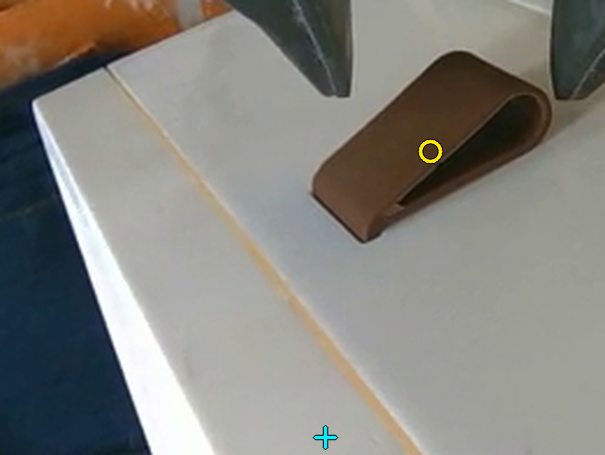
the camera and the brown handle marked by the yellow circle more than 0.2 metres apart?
No.
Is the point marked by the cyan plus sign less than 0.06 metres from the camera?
No.
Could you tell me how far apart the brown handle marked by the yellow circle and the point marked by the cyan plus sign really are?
0.050 metres.
